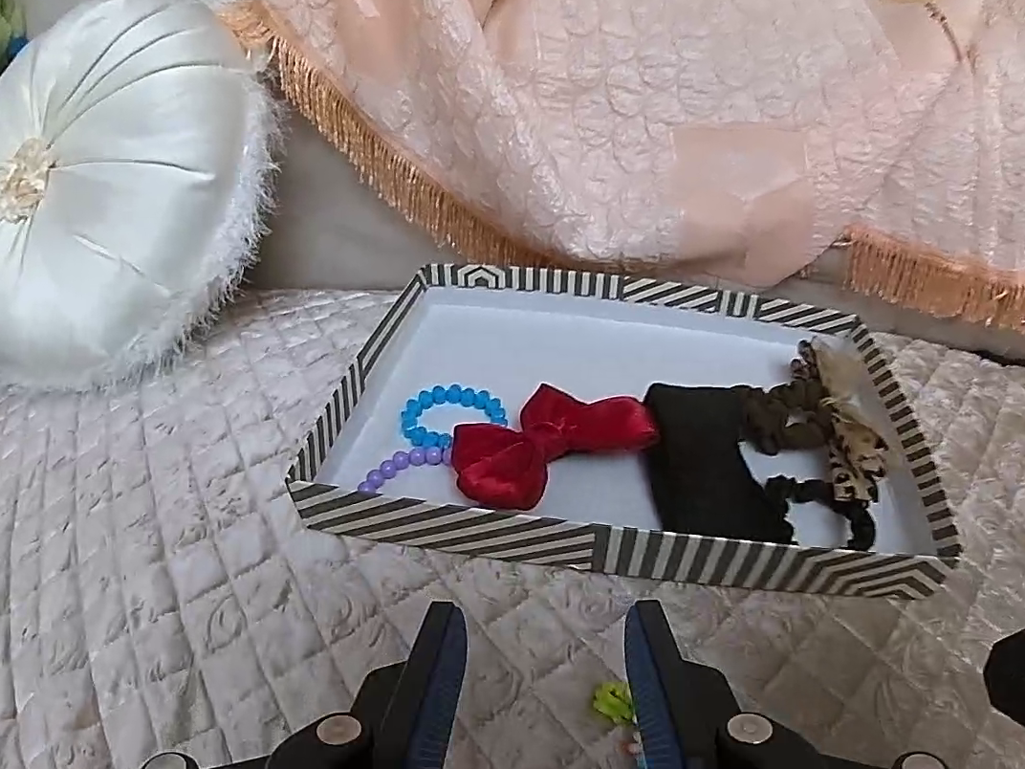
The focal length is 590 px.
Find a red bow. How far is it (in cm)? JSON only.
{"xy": [501, 466], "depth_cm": 28.4}
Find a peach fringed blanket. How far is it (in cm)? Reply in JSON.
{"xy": [571, 42], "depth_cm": 36.4}
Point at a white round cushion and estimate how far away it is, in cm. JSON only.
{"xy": [103, 224], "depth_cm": 31.0}
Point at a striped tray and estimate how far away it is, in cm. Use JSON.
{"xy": [384, 517], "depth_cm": 26.2}
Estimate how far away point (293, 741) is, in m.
0.072
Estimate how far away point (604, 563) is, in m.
0.262
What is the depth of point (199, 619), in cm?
24.3
